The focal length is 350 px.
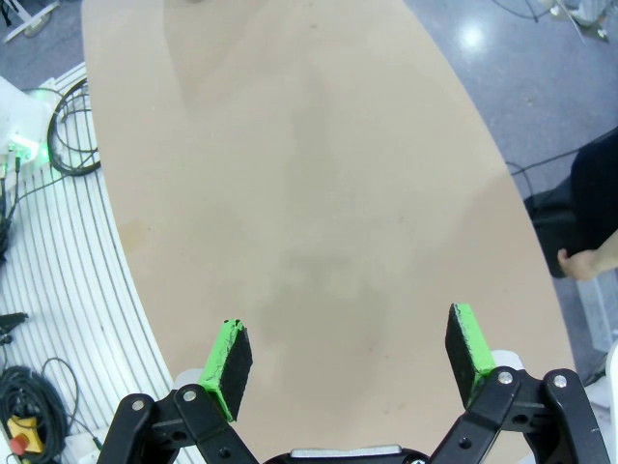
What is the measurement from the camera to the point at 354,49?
516mm

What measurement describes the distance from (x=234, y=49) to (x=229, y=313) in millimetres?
416

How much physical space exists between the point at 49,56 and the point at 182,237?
212.4 centimetres

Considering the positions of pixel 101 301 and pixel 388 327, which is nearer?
pixel 388 327

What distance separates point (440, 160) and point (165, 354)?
19.50 inches

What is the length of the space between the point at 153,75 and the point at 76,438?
0.751 m

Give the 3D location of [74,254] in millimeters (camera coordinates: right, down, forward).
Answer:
(-484, 33, 609)

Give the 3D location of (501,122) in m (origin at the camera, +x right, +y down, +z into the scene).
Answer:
(0.935, -0.566, 1.466)

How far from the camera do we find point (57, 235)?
612 mm

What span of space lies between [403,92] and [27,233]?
826 mm

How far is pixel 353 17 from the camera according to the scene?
525 millimetres

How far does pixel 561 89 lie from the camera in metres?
1.509

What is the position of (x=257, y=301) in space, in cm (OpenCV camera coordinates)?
(-7.1, 8.5, 46.6)

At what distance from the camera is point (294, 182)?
48.6cm

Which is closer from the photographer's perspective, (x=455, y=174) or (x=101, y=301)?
(x=455, y=174)

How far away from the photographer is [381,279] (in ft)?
1.553

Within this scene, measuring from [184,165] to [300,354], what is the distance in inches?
12.43

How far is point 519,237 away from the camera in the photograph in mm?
487

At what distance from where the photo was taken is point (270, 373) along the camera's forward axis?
455 mm

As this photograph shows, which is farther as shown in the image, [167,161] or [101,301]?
[101,301]

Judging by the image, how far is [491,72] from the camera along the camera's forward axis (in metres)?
1.498
